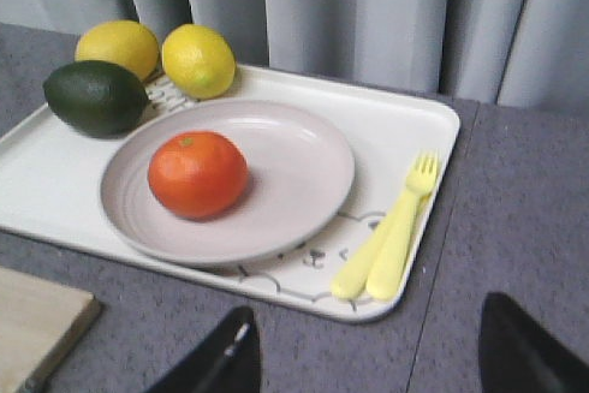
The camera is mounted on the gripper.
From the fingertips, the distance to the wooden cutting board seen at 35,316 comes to 0.349m.
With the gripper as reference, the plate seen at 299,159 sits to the left.
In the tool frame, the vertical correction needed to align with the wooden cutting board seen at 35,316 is 0.145m down.
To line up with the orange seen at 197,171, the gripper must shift left.
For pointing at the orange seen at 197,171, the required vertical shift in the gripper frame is down.
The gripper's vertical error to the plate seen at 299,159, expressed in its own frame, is 0.094m down.
